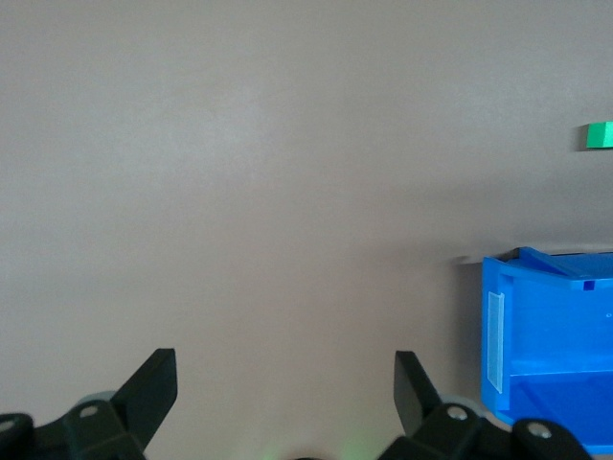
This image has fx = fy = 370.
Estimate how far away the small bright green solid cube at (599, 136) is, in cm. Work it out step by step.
True size ≈ 3.5 cm
Edges: (599, 123), (599, 148)
Apparent size = 148 - 123 = 25 px
Depth = focal length · true size / apparent size = 370 · 3.5 / 25 = 51.8 cm
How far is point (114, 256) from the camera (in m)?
0.63
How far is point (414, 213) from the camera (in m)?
0.58
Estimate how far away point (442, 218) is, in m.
0.58
